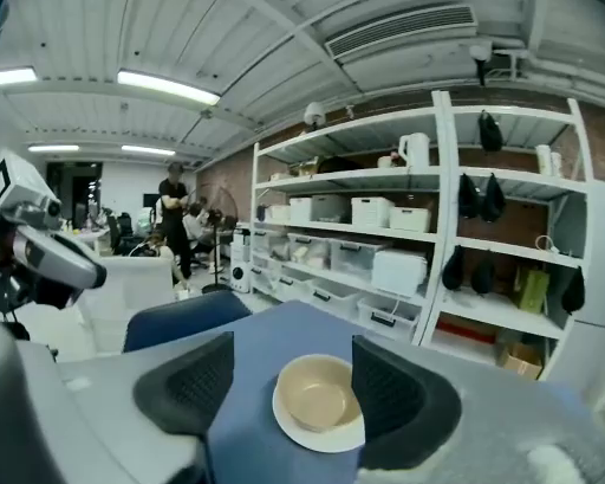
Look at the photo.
Operator: what is distance of point x=262, y=210 to the camera
Use feet. Round it. Leave out the unit.
Robot: 7
Operator: the camera and the bowl located at x=317, y=395 less than 1 foot apart? True or false?
Robot: True.
Operator: Work out which of point x=245, y=213 and point x=375, y=276 is closer to the camera.
Robot: point x=375, y=276
Operator: How far into the scene is point x=181, y=265, counting from the camera (feet)? Round it. Leave out the unit.
Robot: 9
Operator: What is the distance between the camera and point x=356, y=107 (feet)? Round it. Leave out the unit.
Robot: 6
Operator: Distance of point x=321, y=272 from the lens (feet)? Round it. Leave out the unit.
Robot: 5
